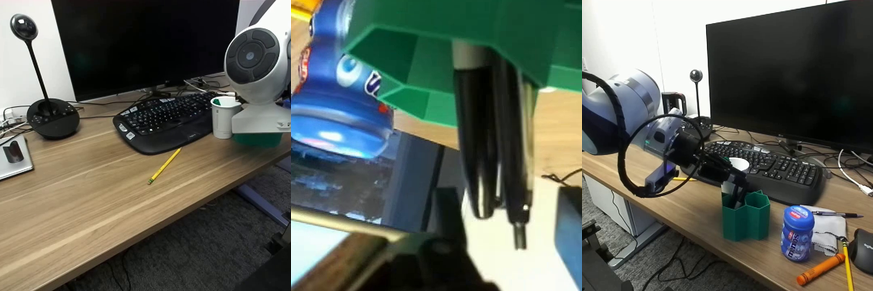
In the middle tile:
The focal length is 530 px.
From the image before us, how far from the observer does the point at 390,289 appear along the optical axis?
0.388ft

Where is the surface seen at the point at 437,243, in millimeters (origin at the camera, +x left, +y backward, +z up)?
(0, -126, -24)

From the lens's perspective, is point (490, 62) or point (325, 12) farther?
point (325, 12)

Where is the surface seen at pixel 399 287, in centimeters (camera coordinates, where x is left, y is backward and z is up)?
(0.8, -11.9, -3.2)

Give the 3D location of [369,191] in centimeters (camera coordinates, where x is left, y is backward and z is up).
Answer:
(21.7, -169.5, -14.7)

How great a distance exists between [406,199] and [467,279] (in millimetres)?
1620

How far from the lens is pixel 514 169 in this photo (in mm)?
148

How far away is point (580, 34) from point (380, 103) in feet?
0.38

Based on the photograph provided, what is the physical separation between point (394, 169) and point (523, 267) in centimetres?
93.8

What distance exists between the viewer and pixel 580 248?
5.80 inches

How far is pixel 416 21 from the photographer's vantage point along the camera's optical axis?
0.12m

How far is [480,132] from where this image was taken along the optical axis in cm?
15.2

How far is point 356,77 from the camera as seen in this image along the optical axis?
0.847 feet

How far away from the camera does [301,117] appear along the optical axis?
25.9 cm

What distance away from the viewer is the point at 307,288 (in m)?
0.11

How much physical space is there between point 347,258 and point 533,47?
6.9cm

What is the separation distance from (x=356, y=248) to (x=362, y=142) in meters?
0.15

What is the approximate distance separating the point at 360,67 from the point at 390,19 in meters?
0.13

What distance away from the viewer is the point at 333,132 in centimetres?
25.9
